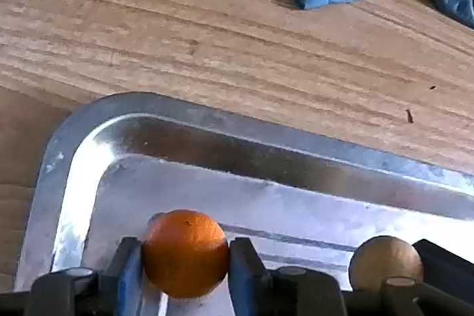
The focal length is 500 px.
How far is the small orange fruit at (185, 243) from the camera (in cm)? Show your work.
True size ≈ 2.6 cm
Opposite edges: (185, 210), (185, 299)
Size in the image = 299 - 210 = 89 px
Distance from the camera = focal length × true size / size in the image = 500 × 2.6 / 89 = 14.6 cm
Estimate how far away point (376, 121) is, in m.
0.24
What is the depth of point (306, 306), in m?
0.08
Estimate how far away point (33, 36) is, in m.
0.21
